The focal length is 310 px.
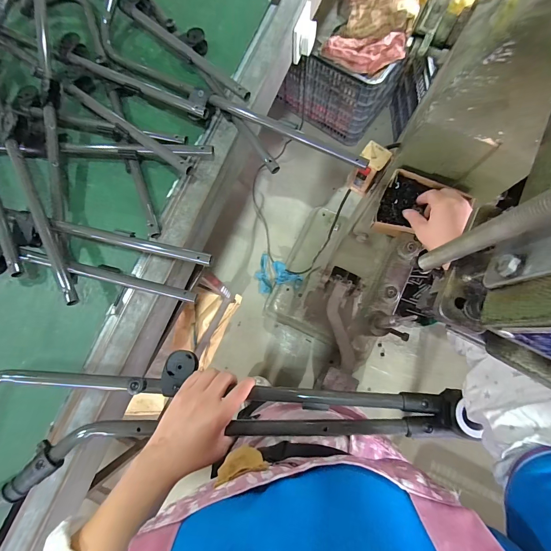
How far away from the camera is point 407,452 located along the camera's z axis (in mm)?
1285

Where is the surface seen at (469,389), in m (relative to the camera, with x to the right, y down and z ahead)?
(0.218, 0.129, 0.344)

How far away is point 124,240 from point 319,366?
3.400 feet

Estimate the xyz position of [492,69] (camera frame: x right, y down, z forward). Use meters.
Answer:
(0.220, -0.209, 0.309)

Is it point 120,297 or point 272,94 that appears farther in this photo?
point 272,94

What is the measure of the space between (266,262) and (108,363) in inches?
37.86

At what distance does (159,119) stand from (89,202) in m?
0.217

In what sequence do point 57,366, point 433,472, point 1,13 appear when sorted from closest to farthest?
point 57,366, point 1,13, point 433,472

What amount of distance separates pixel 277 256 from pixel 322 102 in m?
0.755

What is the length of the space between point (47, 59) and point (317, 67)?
3.362 feet

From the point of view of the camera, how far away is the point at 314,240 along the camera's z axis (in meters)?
1.345

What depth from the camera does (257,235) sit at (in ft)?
4.767

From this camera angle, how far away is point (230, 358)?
1346 mm

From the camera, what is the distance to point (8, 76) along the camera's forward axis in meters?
0.657

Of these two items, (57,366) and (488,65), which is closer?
(488,65)

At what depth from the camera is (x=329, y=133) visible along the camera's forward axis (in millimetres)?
1550

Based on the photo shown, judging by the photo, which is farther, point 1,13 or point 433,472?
point 433,472

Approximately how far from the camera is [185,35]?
63.7 cm

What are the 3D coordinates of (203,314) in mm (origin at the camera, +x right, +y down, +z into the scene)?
(-310, 166, 1316)

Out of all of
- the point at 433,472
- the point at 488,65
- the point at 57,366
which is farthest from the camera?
the point at 433,472

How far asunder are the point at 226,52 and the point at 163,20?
0.452 feet

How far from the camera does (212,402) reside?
0.359 metres

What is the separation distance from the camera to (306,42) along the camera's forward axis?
72.5 cm
